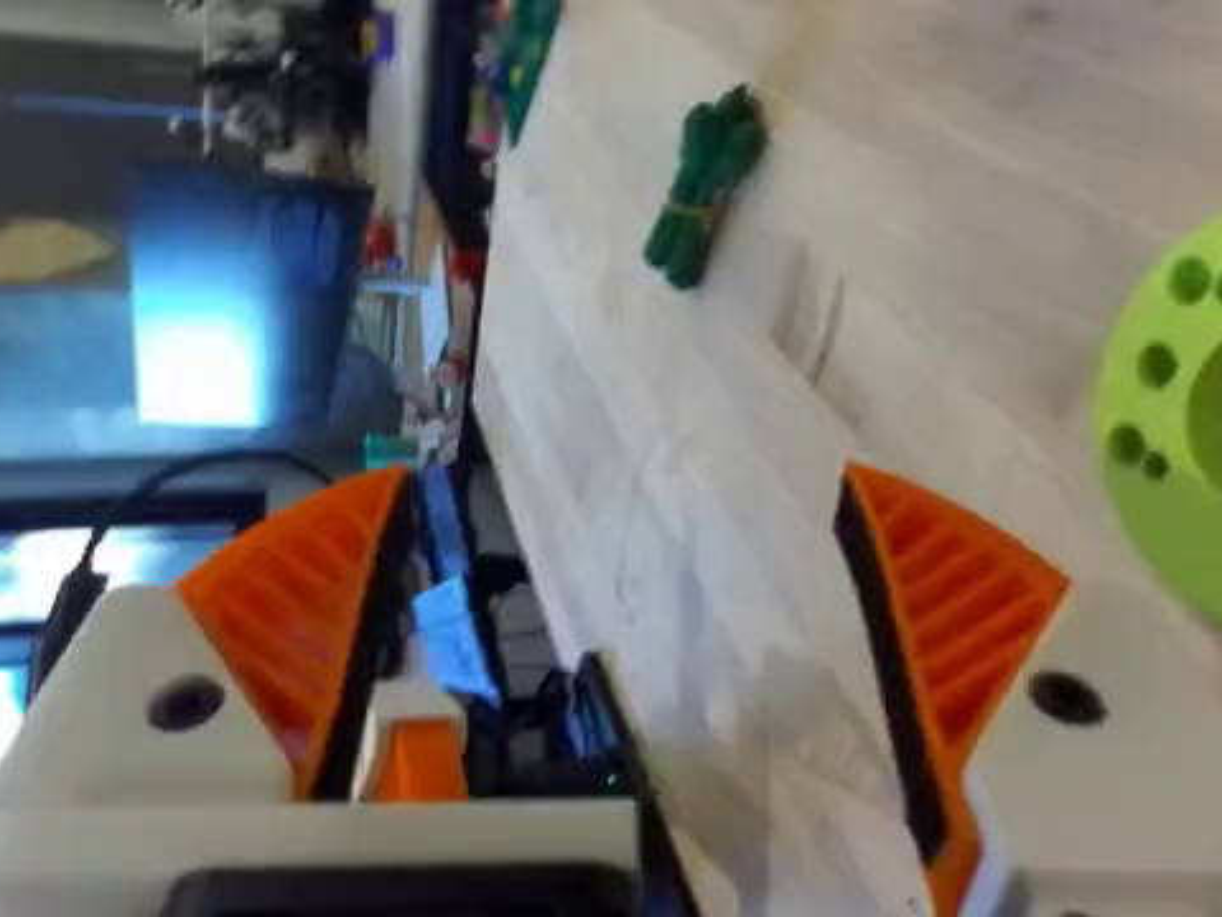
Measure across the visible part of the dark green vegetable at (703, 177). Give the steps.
Real span ≈ 9.2 cm
Edges: (659, 268), (747, 87)
Span in the image = sqrt((747 - 659)^2 + (268 - 87)^2) = 201 px
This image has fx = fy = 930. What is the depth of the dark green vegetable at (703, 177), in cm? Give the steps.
Distance = focal length * real span / span in the image = 930 * 9.2 / 201 = 42.6 cm
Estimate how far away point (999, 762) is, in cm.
9.3
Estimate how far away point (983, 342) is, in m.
0.284
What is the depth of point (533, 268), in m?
0.788
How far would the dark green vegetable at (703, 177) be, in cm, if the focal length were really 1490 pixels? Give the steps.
Distance = focal length * real span / span in the image = 1490 * 9.2 / 201 = 68.2 cm
